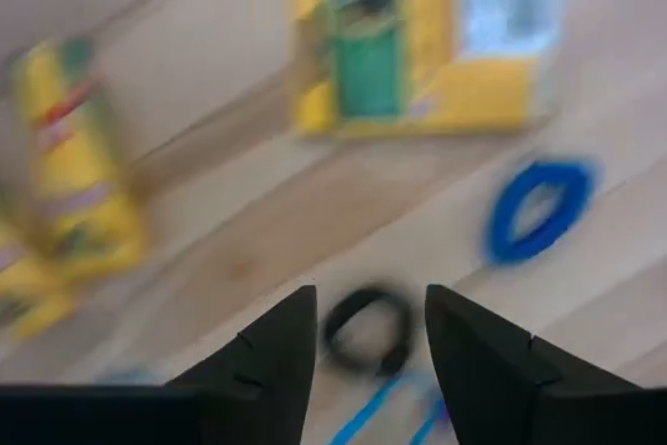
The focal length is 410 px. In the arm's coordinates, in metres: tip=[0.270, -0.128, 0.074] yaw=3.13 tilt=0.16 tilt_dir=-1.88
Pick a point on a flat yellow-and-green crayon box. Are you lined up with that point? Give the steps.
Flat yellow-and-green crayon box: at (416, 69)
Spot straight below the gripper: (352, 232)
Offset right in the picture ≈ 0.027 m
Offset up in the picture ≈ 0.073 m
Picture right, in the arm's axes = (cos(yaw), sin(yaw)) = (cos(3.13), sin(3.13)) = (-1.000, 0.012)
Picture up, in the arm's axes = (-sin(yaw), cos(yaw)) = (-0.012, -1.000)
Move = offset right · picture right + offset up · picture up = 0.027 · (-1.000, 0.012) + 0.073 · (-0.012, -1.000) = (-0.028, -0.073) m
New position = tip + move = (0.270, -0.128) + (-0.028, -0.073) = (0.242, -0.201) m
Length of the move = √((-0.028)² + (-0.073)²) = 0.078 m
Lined up (within 0.02 m)? 0.078 ≥ 0.02, so no
